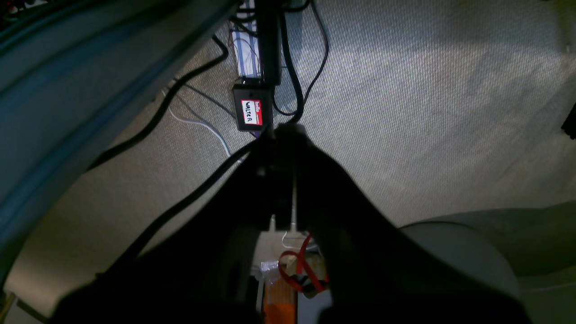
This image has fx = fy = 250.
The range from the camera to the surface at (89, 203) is 1.07 meters.
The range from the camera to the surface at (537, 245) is 1.27 meters.
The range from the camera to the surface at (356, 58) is 0.62 meters.
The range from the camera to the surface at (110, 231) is 1.22 meters.
